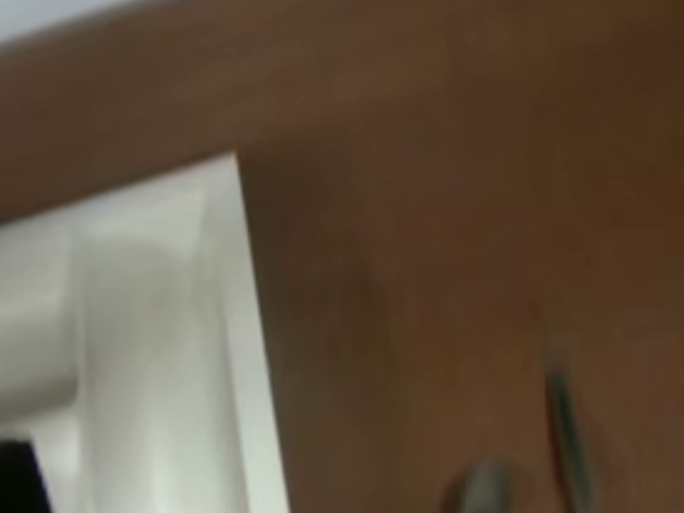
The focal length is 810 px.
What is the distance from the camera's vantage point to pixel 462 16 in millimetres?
506

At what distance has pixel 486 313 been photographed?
1.393ft

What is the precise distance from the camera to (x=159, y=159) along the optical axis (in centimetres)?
52.5

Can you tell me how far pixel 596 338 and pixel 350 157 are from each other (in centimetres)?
18.0

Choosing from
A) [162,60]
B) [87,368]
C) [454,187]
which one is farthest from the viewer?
[162,60]

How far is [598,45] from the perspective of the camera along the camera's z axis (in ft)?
1.542

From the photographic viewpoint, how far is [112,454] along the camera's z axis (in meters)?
0.423

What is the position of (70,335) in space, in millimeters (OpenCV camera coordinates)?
(-155, 45, 488)

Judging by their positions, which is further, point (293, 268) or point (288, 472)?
point (293, 268)

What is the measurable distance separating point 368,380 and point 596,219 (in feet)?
0.492

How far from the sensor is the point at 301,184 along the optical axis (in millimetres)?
488

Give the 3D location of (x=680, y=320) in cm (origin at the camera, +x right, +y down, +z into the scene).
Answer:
(17.1, 3.3, 39.5)

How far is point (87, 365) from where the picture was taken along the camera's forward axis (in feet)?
1.412

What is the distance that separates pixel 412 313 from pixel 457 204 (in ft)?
0.224

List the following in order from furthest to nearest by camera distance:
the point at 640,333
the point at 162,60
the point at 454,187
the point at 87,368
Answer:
the point at 162,60
the point at 454,187
the point at 87,368
the point at 640,333

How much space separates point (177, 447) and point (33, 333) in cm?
12.1

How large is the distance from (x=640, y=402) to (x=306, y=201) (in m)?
0.218

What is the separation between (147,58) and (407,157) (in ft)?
0.695

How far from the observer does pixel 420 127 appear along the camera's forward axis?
48.2 cm

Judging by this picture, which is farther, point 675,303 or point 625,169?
point 625,169

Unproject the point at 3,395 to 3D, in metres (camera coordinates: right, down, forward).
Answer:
(-0.190, 0.077, 0.484)

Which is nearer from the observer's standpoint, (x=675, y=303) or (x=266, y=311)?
(x=675, y=303)

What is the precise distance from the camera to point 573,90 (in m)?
0.463
